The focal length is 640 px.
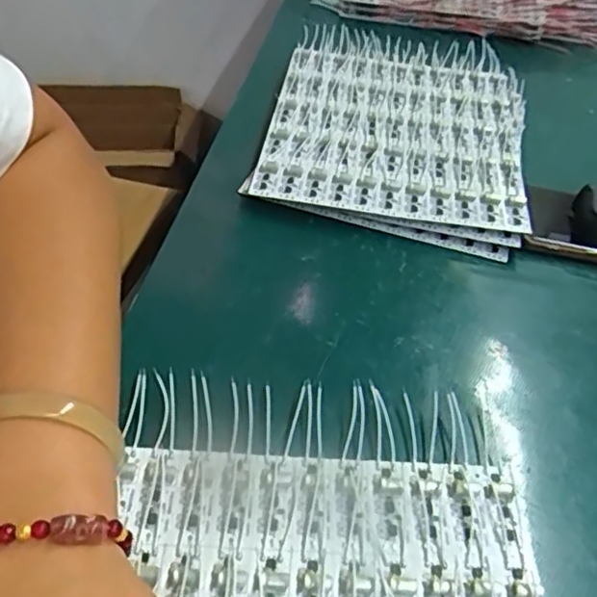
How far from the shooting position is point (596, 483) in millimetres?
320

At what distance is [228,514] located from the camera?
28.9cm

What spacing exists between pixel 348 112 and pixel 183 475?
1.150 feet

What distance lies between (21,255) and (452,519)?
230 millimetres

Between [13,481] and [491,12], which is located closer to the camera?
[13,481]

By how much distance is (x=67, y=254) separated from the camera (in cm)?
29.5

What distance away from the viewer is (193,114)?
1.586m

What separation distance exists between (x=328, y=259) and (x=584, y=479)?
20.2 centimetres

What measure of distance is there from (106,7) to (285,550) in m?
1.553

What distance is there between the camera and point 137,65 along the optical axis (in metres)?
1.583

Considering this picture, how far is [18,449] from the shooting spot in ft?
0.739

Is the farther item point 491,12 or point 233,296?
point 491,12

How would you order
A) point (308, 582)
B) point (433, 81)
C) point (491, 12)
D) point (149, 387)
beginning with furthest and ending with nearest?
point (491, 12), point (433, 81), point (149, 387), point (308, 582)

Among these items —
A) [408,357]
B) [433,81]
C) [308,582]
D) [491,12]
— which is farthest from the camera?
[491,12]

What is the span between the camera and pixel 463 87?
0.576m

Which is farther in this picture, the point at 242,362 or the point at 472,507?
the point at 242,362

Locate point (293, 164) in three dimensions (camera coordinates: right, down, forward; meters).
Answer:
(-0.004, -0.101, 0.480)

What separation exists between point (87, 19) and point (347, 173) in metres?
1.315

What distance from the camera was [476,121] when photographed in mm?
530

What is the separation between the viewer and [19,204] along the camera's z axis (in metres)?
0.292

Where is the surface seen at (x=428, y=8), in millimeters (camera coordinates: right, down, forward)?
(149, -334, 731)

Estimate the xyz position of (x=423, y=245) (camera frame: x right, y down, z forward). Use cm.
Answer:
(8.8, -3.8, 44.8)

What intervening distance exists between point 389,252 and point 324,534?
211mm
